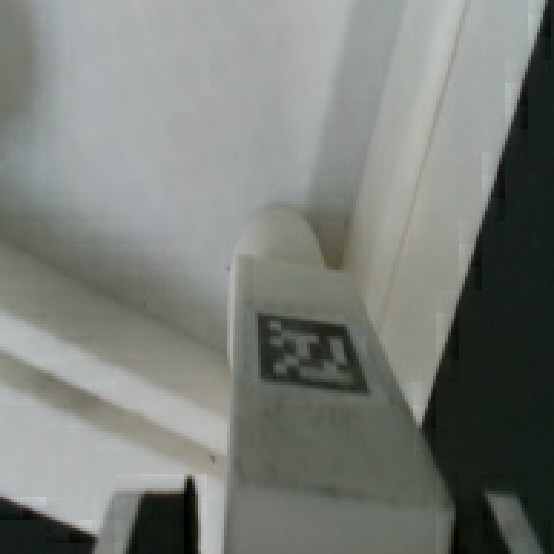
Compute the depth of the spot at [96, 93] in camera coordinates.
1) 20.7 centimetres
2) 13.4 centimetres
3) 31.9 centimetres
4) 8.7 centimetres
2
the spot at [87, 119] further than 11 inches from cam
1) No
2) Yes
1
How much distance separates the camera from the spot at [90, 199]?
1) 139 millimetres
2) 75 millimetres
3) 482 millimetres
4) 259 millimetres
1
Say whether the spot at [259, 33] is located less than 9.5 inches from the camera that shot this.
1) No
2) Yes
2
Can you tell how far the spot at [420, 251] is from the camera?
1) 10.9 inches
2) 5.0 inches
2
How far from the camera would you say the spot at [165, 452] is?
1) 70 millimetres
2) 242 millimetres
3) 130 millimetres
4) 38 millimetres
3
